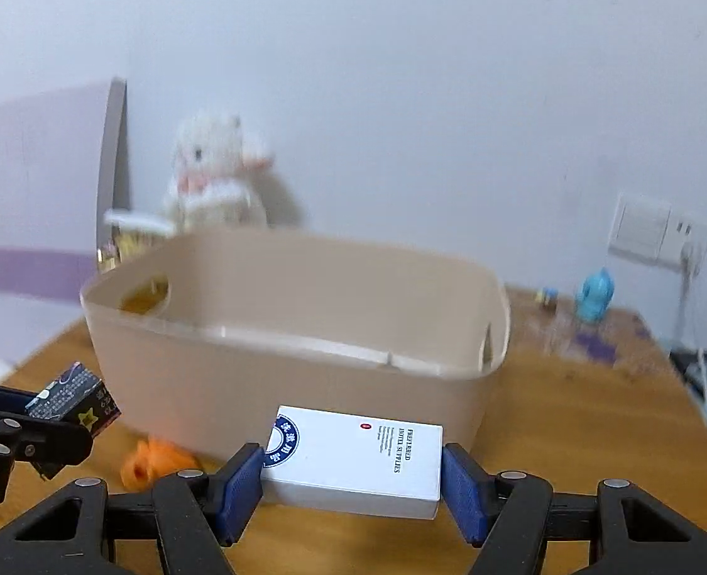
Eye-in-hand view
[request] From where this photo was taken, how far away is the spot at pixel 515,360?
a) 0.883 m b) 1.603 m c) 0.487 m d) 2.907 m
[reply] c)
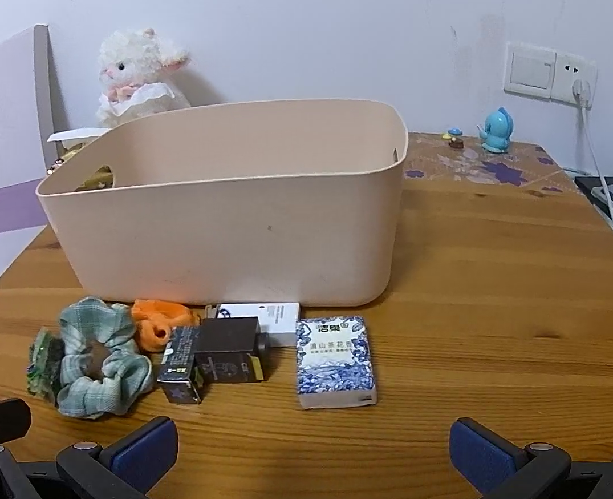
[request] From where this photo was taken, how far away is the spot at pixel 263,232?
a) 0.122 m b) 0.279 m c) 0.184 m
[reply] b)
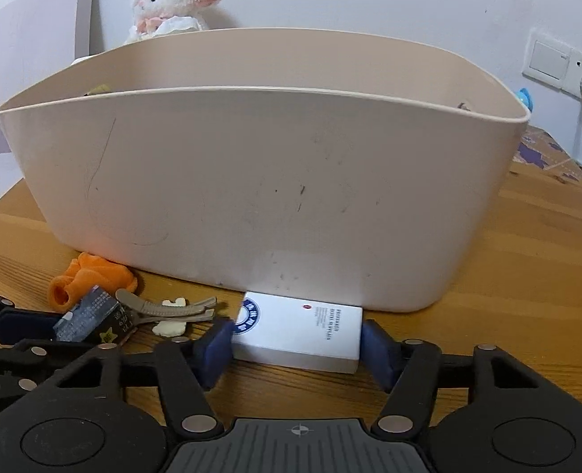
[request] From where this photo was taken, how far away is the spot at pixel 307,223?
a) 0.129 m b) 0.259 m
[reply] a)
